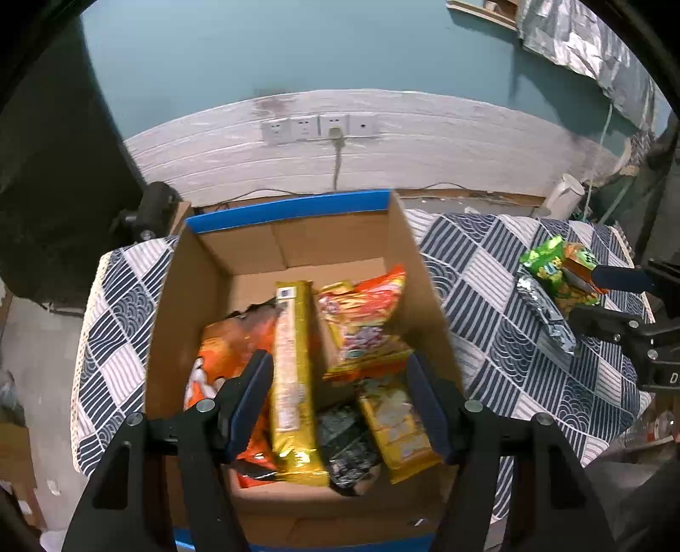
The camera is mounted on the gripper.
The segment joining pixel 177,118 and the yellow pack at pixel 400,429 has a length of 90.6 cm.
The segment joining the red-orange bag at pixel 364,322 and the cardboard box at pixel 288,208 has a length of 13.9 cm.
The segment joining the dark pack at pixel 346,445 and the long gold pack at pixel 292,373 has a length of 7.6 cm.
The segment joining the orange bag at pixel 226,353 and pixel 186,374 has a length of 6.6 cm.
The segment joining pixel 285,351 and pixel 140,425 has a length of 16.5 cm.
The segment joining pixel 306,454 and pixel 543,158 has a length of 118.4 cm.
